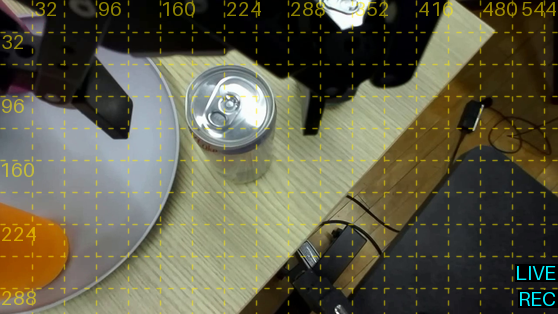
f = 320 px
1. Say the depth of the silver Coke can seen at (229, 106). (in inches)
7.7
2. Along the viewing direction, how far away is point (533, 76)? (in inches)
45.4
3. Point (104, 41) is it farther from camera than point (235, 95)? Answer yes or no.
No.
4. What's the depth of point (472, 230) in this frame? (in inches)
10.3
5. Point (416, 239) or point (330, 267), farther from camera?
point (330, 267)
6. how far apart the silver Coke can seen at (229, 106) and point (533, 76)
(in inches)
54.2
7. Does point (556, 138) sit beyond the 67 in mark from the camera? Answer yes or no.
No.
